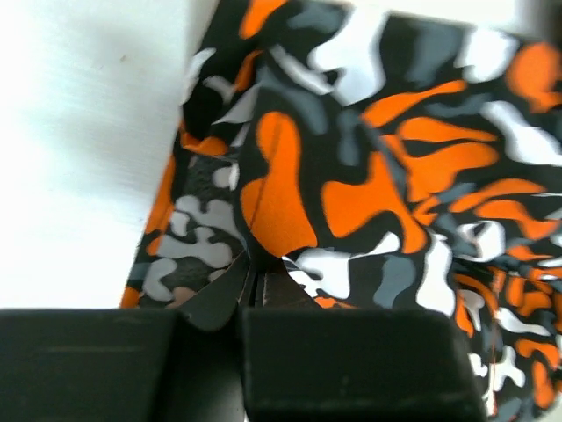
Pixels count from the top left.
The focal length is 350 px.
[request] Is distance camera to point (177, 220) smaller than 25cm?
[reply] Yes
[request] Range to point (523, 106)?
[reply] Its depth is about 15.3cm.
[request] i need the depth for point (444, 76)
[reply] 14.2cm.
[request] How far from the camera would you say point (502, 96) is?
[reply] Around 15.0cm.
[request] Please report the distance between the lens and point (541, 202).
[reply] It's about 19.9cm away.
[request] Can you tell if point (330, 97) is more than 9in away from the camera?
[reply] No
